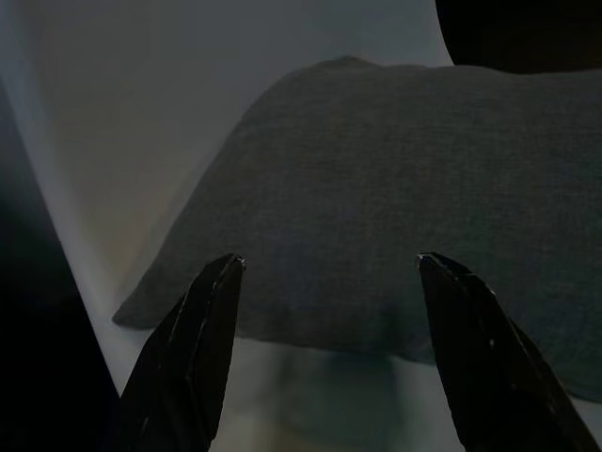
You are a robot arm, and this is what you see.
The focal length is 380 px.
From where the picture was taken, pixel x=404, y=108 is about twenty centimetres away.
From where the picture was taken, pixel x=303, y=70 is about twenty-eight centimetres away.
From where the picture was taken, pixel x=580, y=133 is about eighteen centimetres away.
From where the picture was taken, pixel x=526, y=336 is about eight centimetres away.
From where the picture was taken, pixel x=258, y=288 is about eighteen centimetres away.
